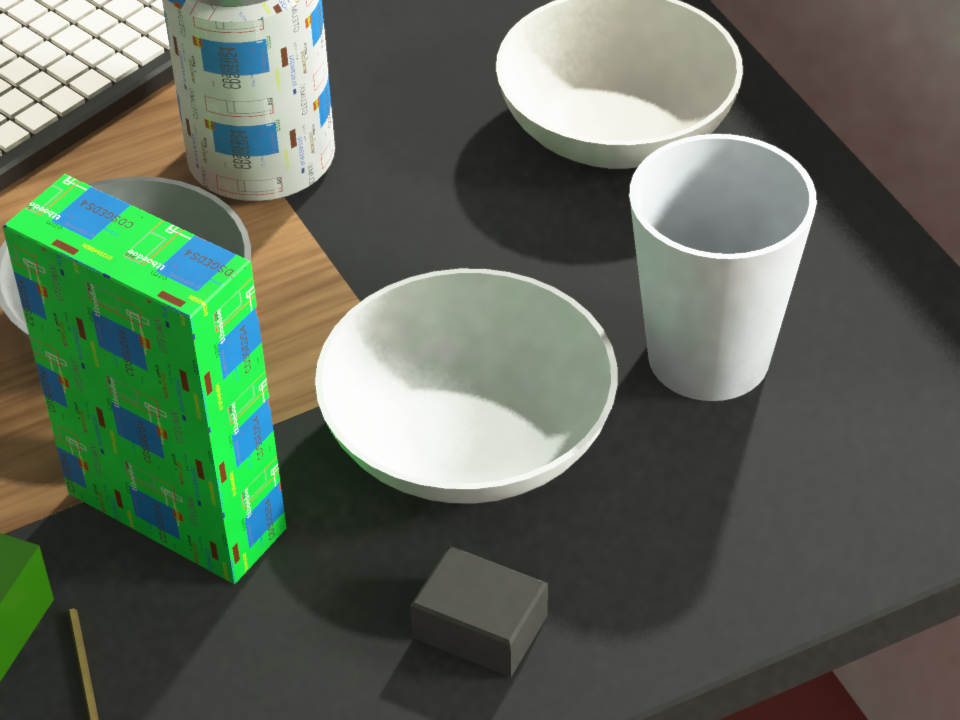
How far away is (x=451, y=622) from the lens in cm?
88.3

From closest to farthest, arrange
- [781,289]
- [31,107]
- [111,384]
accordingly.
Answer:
[111,384], [781,289], [31,107]

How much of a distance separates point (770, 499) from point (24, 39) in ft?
1.642

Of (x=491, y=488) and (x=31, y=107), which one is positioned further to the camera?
(x=31, y=107)

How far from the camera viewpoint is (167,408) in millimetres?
863

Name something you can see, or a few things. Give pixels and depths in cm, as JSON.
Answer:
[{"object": "bowl", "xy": [466, 384], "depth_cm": 100.3}, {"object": "block", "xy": [479, 610], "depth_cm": 88.5}]

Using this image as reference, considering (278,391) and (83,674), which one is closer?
(83,674)

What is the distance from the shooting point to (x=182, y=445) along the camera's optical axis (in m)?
0.875

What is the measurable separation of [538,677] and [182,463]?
17.4cm

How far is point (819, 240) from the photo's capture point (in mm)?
1073

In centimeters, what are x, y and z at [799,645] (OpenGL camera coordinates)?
(13.6, -12.1, -90.1)

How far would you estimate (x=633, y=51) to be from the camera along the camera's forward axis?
1.159 metres

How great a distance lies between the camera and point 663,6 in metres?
1.147

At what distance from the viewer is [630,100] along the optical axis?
3.760 ft

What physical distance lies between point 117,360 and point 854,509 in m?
0.335

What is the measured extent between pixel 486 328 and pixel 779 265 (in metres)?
0.154

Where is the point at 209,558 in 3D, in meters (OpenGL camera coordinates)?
(-0.118, -0.087, -0.926)

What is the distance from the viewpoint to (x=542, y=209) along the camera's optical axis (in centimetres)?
109.3
